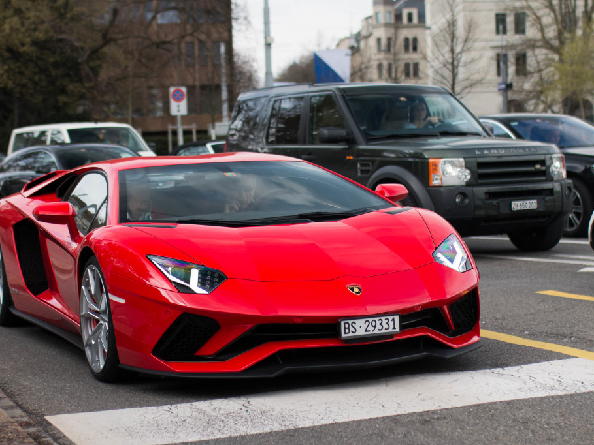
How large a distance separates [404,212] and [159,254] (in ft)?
5.14

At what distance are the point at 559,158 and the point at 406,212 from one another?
5482 millimetres

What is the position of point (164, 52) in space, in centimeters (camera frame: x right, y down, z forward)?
(-624, -800, 4415)

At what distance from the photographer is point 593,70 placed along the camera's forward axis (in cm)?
4661

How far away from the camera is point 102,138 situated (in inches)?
711

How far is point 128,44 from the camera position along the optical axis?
41.0 meters

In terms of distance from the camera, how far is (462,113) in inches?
448

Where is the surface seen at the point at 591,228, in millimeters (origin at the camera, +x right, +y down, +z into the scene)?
(2405, 52, 7726)

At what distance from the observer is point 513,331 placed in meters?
6.00

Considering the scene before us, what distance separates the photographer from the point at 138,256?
4.65 metres

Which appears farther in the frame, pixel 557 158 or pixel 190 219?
pixel 557 158

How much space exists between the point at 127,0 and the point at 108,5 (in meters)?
1.36

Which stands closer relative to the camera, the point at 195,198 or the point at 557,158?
the point at 195,198

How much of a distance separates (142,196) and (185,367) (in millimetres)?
1304

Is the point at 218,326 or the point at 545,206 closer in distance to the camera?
the point at 218,326

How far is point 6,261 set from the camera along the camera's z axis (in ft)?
22.3

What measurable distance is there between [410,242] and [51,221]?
2.43 meters

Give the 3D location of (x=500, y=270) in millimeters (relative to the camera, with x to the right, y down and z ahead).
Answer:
(1989, 469, 9190)

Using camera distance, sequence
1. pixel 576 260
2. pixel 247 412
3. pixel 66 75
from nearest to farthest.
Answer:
1. pixel 247 412
2. pixel 576 260
3. pixel 66 75

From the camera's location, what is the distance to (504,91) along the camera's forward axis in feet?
104

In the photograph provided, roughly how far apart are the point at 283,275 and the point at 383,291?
49 cm

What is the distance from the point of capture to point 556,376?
4.68 meters

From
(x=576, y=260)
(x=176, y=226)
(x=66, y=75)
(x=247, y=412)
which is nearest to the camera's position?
(x=247, y=412)
